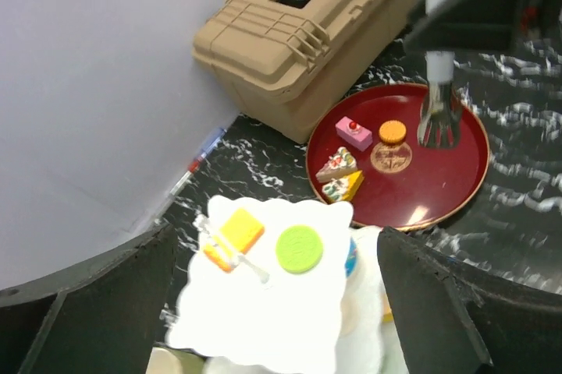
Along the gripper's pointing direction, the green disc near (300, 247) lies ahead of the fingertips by 2.8 inches.
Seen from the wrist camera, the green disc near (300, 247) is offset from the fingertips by 0.8 inches to the right.
